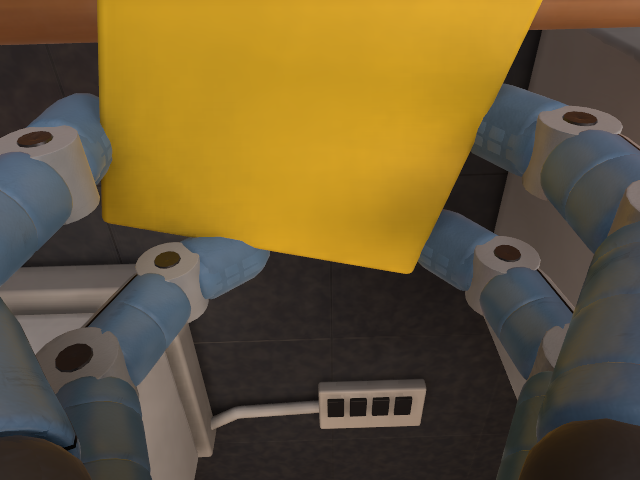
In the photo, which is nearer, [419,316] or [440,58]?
[440,58]

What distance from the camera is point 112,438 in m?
0.086

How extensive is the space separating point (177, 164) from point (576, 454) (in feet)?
0.333

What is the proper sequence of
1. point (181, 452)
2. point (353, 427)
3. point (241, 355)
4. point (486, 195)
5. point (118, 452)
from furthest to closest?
1. point (353, 427)
2. point (241, 355)
3. point (181, 452)
4. point (486, 195)
5. point (118, 452)

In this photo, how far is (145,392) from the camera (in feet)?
4.002

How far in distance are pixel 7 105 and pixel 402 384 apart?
142.7cm

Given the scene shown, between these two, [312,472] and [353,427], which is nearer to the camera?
[353,427]

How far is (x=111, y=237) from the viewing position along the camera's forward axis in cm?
133.7

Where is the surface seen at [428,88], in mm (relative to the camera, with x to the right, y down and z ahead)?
(24, -34, 109)

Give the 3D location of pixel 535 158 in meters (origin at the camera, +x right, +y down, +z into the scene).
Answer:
(0.047, -0.018, 0.105)

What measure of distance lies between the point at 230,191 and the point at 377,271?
1.327 meters

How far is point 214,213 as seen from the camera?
0.127m

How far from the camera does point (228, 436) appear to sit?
1933 millimetres

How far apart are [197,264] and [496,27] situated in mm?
88

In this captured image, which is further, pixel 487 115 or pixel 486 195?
pixel 486 195

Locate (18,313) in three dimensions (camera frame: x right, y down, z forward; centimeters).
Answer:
(-82.9, 20.2, 133.7)

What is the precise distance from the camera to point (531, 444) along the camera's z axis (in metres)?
0.084

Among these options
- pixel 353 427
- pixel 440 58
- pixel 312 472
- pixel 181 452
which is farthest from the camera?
pixel 312 472

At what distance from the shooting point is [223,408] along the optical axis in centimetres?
182.1

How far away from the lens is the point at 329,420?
179.6 cm

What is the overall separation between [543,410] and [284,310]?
148.6 centimetres

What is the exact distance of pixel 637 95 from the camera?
0.730 m

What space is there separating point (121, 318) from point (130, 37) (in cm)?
6.0
